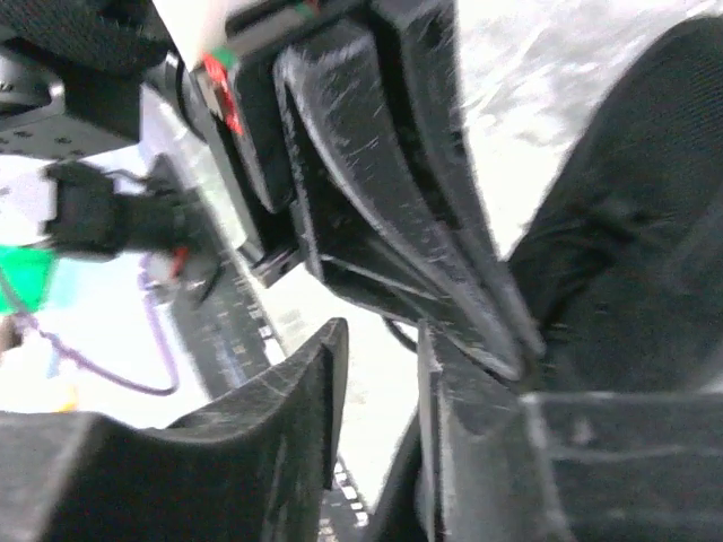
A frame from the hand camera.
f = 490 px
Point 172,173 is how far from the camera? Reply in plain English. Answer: Point 172,173 has a depth from the camera of 58.5 centimetres.
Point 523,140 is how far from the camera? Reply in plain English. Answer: Point 523,140 has a depth from the camera of 28.1 centimetres.
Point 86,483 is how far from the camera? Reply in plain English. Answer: Point 86,483 has a depth from the camera of 4.0 centimetres.
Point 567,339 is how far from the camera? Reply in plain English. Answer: Point 567,339 has a depth from the camera of 17.1 centimetres.
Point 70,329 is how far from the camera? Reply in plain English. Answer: Point 70,329 has a depth from the camera of 82.3 centimetres.
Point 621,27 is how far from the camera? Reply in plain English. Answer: Point 621,27 has a depth from the camera of 24.3 centimetres.
